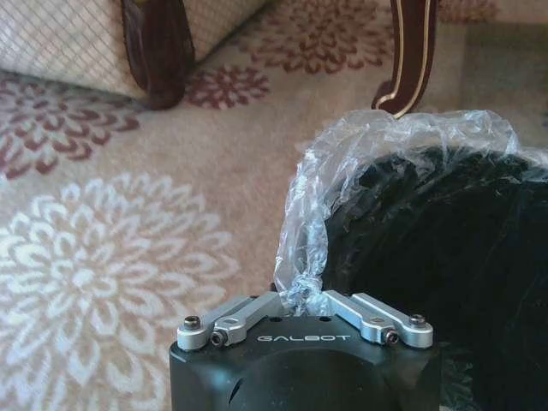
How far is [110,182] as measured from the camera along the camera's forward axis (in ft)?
2.11

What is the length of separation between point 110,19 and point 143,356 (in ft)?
1.93

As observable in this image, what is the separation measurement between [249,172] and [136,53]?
1.071 ft

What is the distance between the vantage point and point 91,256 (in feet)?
1.75

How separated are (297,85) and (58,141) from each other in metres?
0.57

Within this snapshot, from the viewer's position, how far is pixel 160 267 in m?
0.51

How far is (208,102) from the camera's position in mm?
815

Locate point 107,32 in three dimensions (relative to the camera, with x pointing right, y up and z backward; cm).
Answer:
(-31.7, 33.6, -63.1)

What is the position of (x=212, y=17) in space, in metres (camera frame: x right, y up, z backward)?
(-0.161, 0.495, -0.858)

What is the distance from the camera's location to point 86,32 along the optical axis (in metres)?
0.65

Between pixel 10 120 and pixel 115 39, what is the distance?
1.251 feet

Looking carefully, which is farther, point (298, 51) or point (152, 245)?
point (298, 51)

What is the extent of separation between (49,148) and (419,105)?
32.38 inches

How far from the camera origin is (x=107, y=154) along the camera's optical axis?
0.70 metres

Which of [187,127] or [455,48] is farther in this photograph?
[455,48]

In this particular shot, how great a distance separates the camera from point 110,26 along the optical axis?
0.62m

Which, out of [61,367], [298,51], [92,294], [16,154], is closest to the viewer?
[61,367]

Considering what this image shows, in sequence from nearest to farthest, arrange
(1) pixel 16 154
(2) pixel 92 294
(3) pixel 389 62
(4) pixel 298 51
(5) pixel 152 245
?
(2) pixel 92 294, (5) pixel 152 245, (1) pixel 16 154, (3) pixel 389 62, (4) pixel 298 51

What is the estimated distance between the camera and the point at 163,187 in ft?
2.06

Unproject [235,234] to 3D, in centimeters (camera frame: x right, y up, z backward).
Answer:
(-6.6, -3.8, -54.9)

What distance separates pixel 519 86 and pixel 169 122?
828 mm

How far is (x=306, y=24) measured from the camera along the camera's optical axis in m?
1.10

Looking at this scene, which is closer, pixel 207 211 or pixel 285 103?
pixel 207 211
